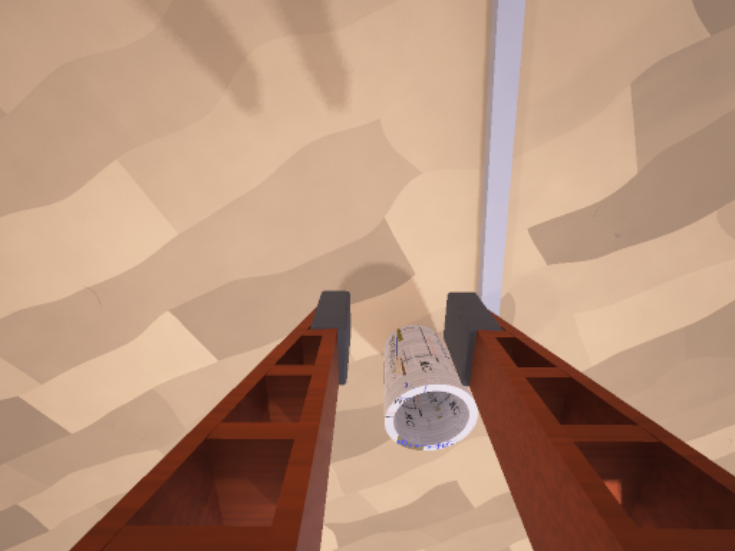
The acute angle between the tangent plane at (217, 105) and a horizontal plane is 0 deg.
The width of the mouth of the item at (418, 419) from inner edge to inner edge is 39 mm.
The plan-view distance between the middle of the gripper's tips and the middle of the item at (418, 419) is 89 mm.
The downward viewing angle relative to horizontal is 63 deg.
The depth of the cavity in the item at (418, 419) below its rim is 52 mm.
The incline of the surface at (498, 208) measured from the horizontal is 0 deg.
